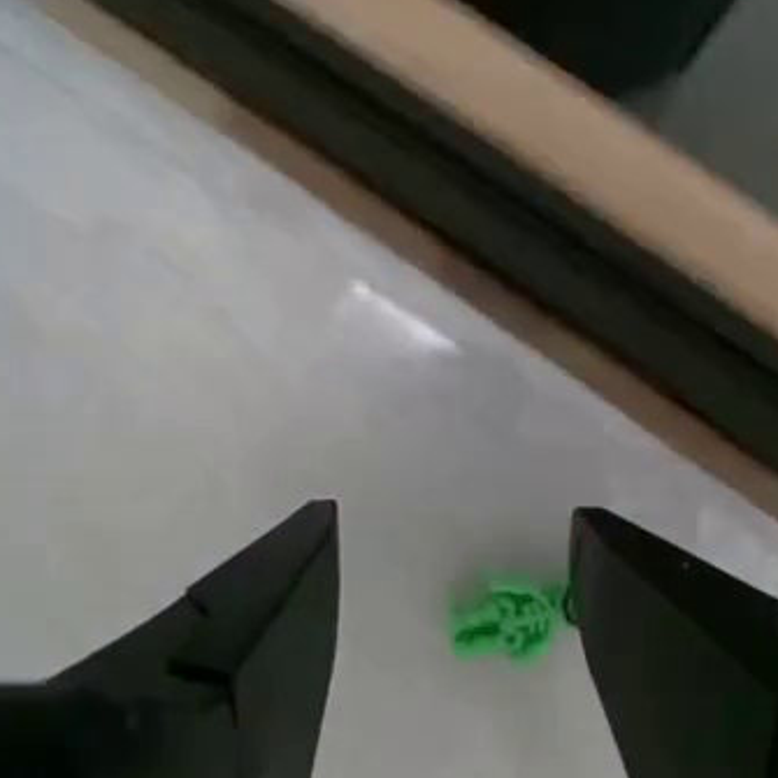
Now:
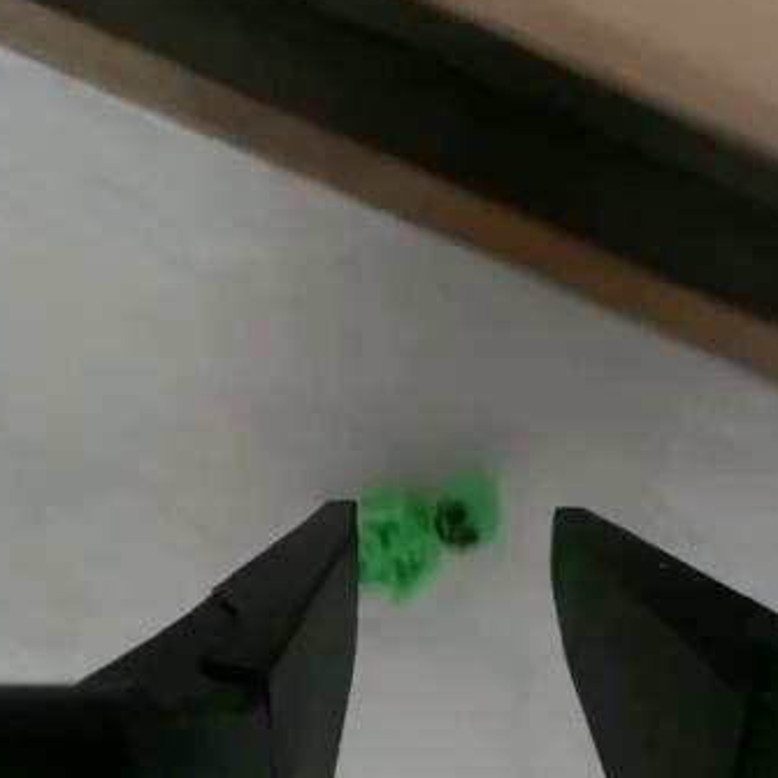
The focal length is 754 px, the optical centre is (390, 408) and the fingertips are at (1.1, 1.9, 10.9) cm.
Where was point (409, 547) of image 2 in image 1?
[536, 619]
